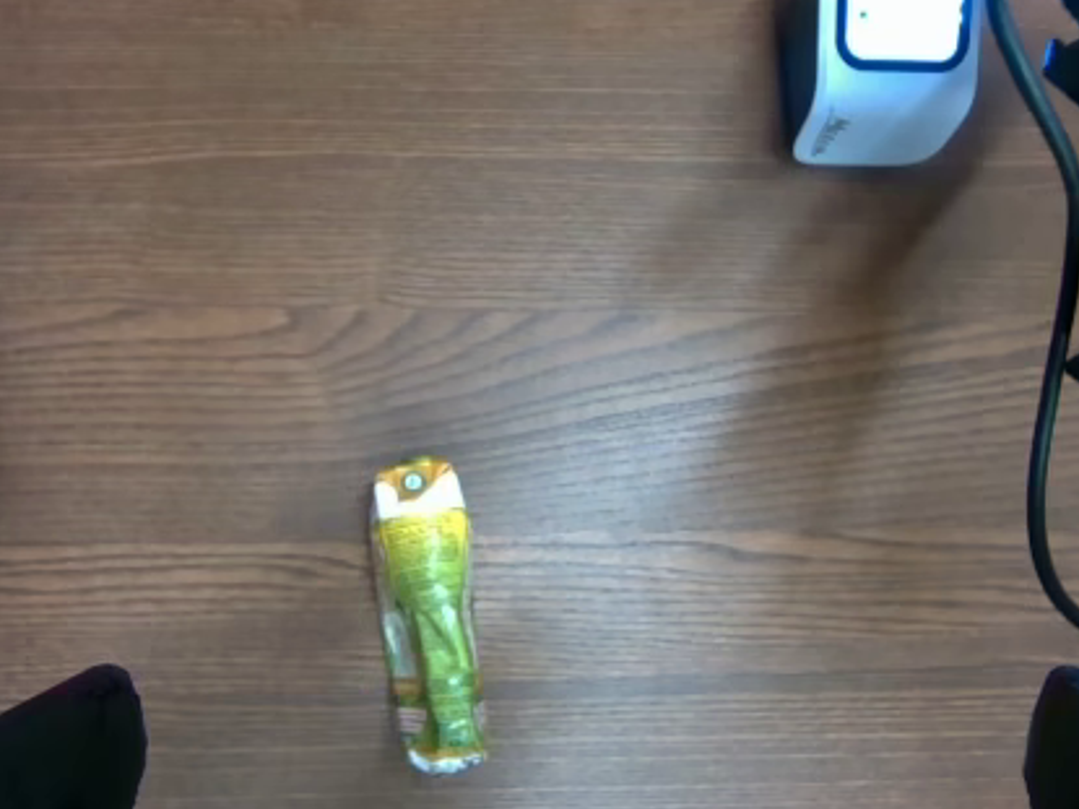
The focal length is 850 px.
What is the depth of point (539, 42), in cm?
49.5
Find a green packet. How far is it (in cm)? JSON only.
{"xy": [419, 516], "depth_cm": 37.8}
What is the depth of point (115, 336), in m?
0.43
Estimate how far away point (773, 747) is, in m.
0.43
